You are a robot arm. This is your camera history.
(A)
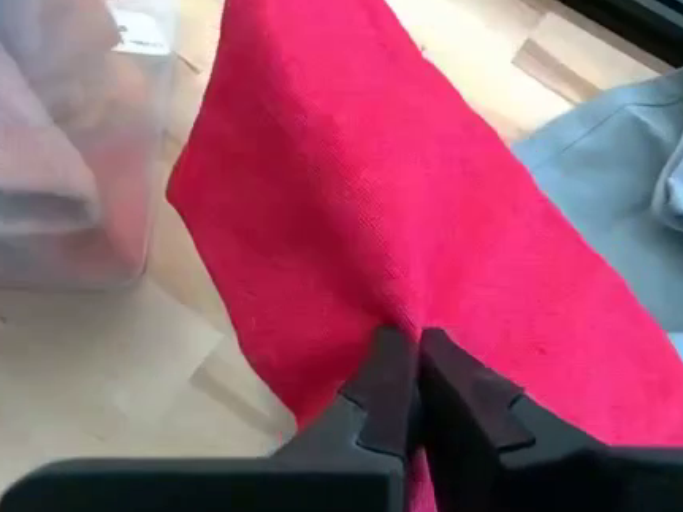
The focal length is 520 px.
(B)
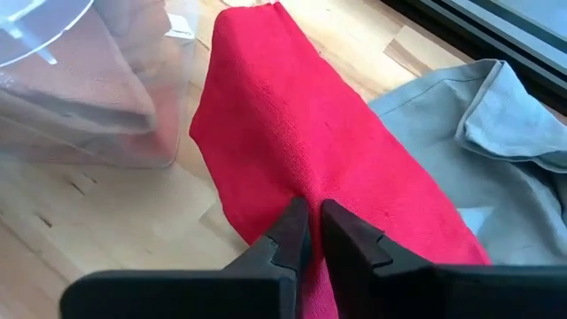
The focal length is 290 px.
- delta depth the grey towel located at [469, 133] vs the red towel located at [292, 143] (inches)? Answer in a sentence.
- With the red towel located at [292, 143] set to zero depth, the grey towel located at [469, 133] sits at 3.7 inches.
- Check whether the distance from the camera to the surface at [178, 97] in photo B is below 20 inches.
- Yes.
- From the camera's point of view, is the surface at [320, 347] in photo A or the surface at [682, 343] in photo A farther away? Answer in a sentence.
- Between the surface at [682, 343] in photo A and the surface at [320, 347] in photo A, the greater distance from the camera belongs to the surface at [682, 343] in photo A.
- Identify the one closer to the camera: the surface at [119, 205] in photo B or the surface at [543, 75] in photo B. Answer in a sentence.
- Comparing the surface at [119, 205] in photo B with the surface at [543, 75] in photo B, the nearer to the camera is the surface at [119, 205] in photo B.
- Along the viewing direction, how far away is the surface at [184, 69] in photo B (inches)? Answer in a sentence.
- The distance from the camera to the surface at [184, 69] in photo B is 9.0 inches.
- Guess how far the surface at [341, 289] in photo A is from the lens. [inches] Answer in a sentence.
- Looking through the camera, the surface at [341, 289] in photo A is about 4.6 inches away.
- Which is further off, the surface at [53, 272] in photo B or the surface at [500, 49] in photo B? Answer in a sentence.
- In terms of distance to the camera, between the surface at [53, 272] in photo B and the surface at [500, 49] in photo B the larger belongs to the surface at [500, 49] in photo B.
